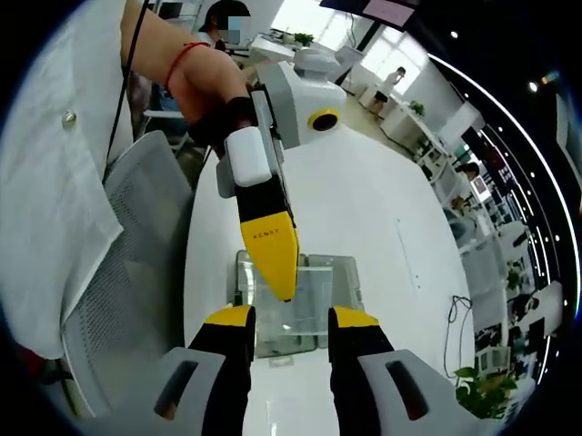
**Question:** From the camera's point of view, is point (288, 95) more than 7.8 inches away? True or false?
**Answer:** false

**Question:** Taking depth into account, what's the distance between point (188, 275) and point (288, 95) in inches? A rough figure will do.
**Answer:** 11 inches

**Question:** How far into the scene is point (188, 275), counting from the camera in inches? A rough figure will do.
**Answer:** 10 inches

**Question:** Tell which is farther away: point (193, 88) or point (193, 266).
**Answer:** point (193, 266)

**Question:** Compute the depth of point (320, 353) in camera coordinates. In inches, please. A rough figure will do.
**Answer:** 11 inches

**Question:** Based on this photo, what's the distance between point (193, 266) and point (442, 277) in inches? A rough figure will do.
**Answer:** 32 inches

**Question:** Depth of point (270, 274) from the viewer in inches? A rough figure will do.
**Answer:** 5 inches

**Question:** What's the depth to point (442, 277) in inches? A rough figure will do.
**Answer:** 22 inches

